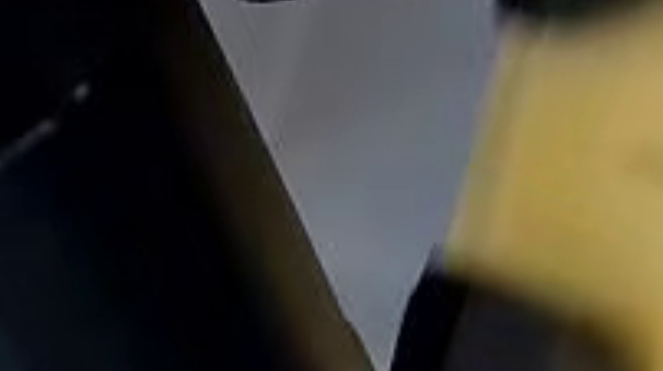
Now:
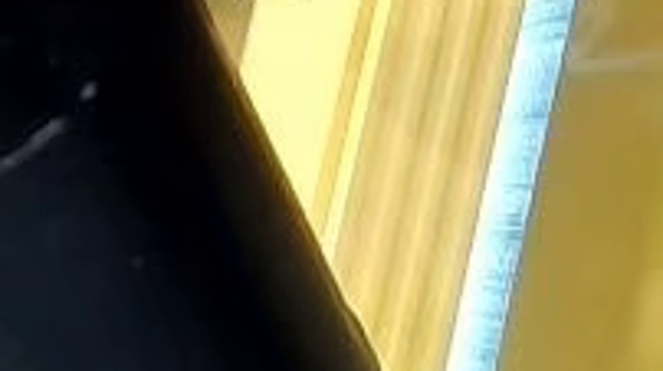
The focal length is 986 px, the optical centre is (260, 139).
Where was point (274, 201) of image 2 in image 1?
on the gripper
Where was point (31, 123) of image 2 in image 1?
on the gripper
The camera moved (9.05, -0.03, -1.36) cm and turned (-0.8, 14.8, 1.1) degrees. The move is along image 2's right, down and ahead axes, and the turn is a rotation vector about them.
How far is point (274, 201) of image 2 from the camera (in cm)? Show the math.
Match in image 1: it moves with the camera, so can't triangulate
Estimated depth ≈ 7.1 cm
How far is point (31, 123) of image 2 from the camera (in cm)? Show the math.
Match in image 1: it moves with the camera, so can't triangulate
Estimated depth ≈ 6.1 cm
